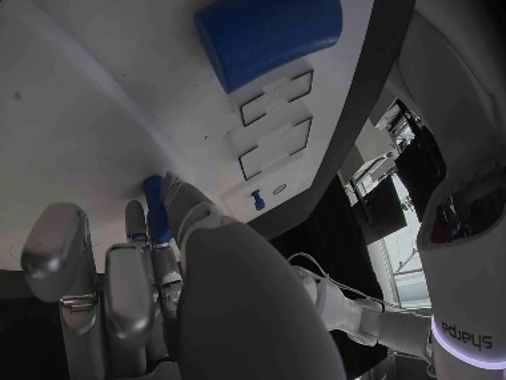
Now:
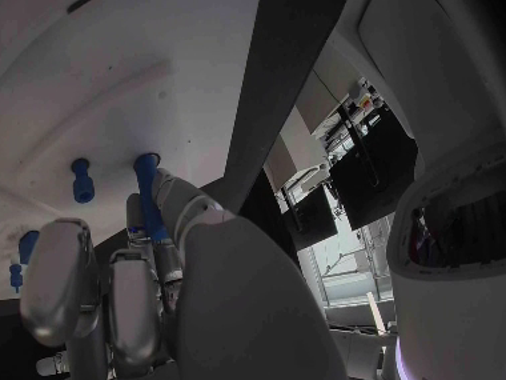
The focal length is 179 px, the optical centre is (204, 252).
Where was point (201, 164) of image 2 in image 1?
[300, 183]
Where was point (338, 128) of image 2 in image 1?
[399, 119]
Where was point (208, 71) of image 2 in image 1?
[313, 147]
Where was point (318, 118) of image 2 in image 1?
[380, 111]
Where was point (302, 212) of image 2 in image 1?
[371, 204]
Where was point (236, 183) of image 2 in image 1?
[317, 189]
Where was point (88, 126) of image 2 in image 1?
[266, 175]
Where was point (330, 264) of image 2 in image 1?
[402, 260]
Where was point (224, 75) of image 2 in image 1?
[319, 146]
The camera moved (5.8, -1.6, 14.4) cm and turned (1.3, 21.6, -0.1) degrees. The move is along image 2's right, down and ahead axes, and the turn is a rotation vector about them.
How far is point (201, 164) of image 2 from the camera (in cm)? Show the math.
In image 1: (300, 183)
Lens distortion: too large to triangulate
Estimated depth: about 18.5 cm
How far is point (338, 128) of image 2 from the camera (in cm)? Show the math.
In image 1: (399, 119)
Lens distortion: too large to triangulate
Estimated depth: about 79.7 cm
